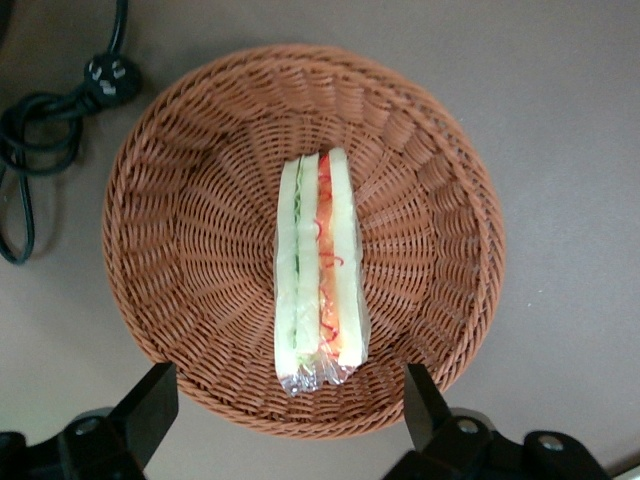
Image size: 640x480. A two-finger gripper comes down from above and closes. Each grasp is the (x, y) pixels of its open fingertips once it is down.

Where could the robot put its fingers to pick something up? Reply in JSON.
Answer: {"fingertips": [[256, 284], [381, 289]]}

